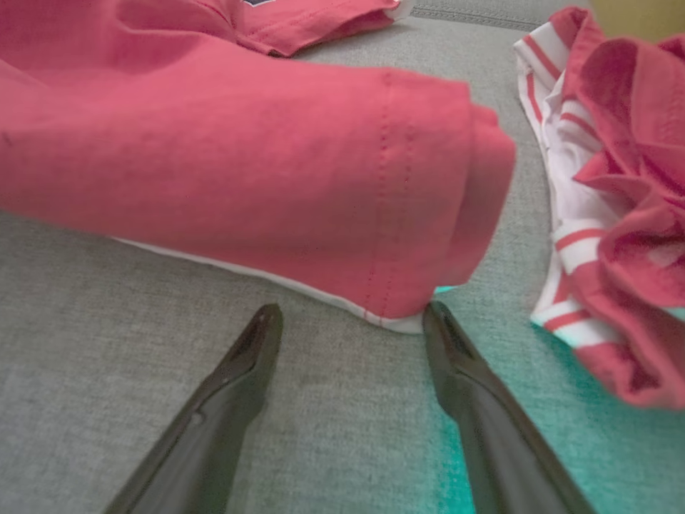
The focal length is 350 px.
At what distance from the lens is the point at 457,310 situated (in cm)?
10.5

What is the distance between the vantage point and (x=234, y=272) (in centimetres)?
10.8

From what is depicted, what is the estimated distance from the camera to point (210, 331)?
0.10m

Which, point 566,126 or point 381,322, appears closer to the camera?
point 381,322

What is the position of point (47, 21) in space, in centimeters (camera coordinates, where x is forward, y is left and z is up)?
(13.3, 11.1, 8.9)

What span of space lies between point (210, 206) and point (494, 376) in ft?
0.25

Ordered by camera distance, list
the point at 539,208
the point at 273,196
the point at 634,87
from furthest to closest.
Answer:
1. the point at 539,208
2. the point at 634,87
3. the point at 273,196

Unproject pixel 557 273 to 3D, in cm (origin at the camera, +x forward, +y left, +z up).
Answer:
(11.1, -6.9, -0.5)

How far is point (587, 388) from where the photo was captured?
0.09 meters

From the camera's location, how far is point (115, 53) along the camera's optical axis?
0.453 feet

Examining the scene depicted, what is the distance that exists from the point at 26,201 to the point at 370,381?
0.10 meters

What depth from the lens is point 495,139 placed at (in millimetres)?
76

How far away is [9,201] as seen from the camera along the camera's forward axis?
86 mm

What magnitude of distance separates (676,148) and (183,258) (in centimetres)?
14.6

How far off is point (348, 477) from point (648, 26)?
57.5cm

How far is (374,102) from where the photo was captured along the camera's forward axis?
0.08m

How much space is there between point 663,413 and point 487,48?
0.740 ft

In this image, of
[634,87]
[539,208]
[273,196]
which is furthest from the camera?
[539,208]

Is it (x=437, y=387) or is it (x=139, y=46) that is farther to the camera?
(x=139, y=46)

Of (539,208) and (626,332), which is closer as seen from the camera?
(626,332)

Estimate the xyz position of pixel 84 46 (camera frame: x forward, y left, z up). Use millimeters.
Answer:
(137, 99, 81)

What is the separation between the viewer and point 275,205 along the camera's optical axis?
8.2 centimetres

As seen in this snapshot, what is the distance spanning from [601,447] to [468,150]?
0.08 metres
